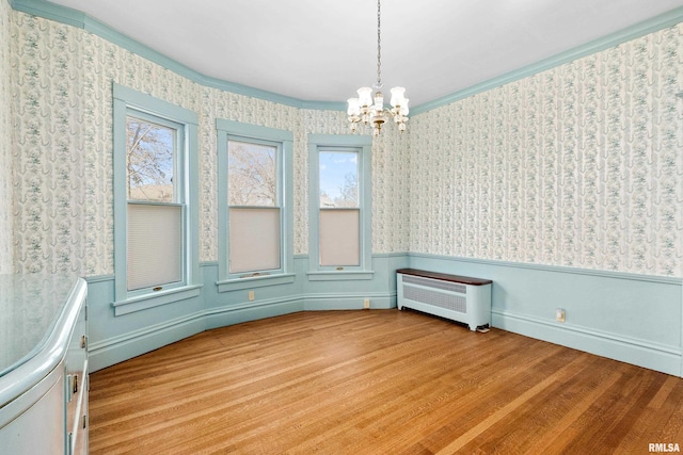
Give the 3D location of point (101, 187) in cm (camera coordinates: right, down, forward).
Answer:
(-212, -36, 294)

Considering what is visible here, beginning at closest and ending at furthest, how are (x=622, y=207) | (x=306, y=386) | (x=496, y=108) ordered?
(x=306, y=386), (x=622, y=207), (x=496, y=108)

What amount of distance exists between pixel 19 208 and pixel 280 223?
2606mm

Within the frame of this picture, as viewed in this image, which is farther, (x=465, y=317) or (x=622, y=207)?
(x=465, y=317)

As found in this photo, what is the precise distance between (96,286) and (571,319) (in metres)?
4.55

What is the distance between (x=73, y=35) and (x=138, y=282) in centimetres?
223

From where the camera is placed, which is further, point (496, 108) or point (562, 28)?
point (496, 108)

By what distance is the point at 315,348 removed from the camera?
3.35 metres

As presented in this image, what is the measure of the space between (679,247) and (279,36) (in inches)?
155

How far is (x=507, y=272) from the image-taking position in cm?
396

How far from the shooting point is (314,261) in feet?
15.7

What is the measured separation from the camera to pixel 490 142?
4098 millimetres

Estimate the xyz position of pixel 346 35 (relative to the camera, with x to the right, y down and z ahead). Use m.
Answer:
(0.04, -1.76, 3.05)

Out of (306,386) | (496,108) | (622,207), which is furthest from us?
(496,108)

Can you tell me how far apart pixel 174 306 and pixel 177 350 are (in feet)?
1.57

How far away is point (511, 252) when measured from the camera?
3.92 metres

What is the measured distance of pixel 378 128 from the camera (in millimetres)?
2555

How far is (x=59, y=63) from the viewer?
2711mm

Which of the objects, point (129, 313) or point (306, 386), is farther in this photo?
point (129, 313)

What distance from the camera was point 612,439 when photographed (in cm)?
196

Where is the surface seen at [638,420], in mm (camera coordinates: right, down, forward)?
(1916, 1245, 2145)

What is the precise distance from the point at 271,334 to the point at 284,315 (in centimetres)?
74

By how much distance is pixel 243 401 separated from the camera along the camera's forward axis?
2.38 metres
